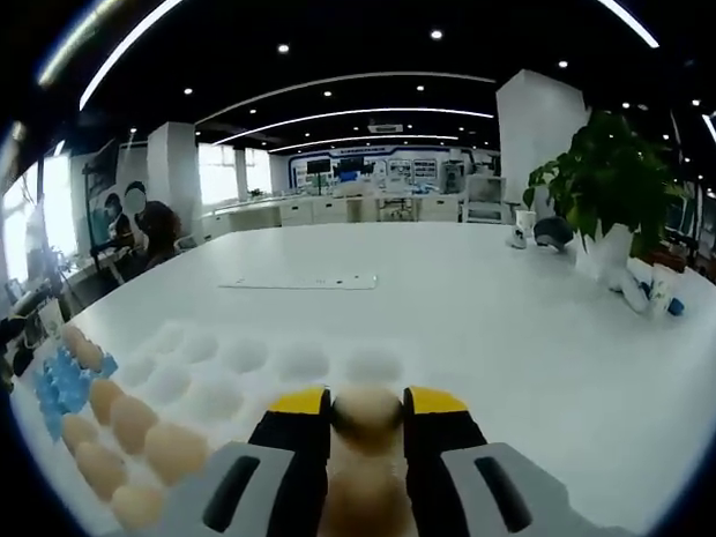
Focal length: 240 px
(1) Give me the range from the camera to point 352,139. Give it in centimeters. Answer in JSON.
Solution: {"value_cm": 557.1}
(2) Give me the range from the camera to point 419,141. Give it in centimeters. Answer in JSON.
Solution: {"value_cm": 545.5}
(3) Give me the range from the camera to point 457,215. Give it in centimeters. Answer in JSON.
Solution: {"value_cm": 241.4}
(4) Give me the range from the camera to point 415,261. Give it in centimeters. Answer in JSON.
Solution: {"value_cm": 48.0}
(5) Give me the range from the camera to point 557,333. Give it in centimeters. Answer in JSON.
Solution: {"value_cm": 21.6}
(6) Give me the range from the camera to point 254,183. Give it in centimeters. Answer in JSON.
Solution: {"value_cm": 585.4}
